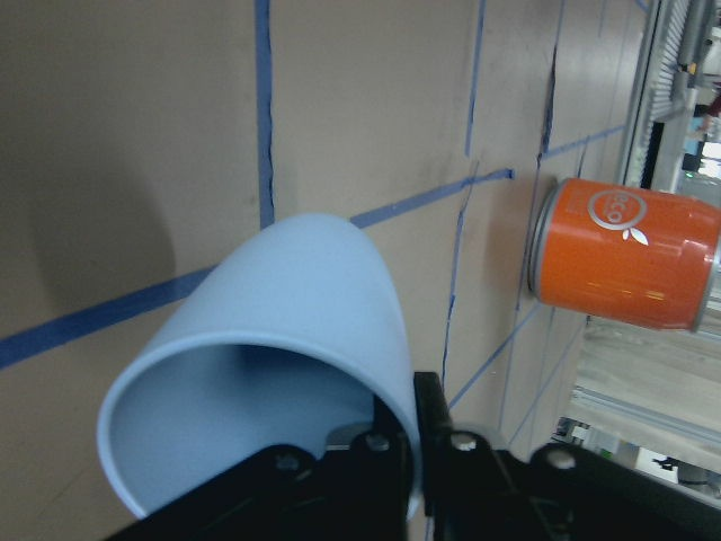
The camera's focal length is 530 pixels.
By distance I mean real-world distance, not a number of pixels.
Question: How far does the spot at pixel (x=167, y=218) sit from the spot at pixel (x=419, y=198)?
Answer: ~21.6cm

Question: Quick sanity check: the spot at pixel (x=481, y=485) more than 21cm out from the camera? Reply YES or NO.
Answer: NO

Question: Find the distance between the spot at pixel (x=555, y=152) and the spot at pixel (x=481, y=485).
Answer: ~67.4cm

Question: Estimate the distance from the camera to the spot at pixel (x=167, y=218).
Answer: ~20.1cm

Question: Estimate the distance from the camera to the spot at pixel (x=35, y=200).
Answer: ~15.9cm

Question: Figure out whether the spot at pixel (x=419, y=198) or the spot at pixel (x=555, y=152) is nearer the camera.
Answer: the spot at pixel (x=419, y=198)

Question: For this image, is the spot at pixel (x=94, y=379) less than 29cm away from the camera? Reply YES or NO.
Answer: YES

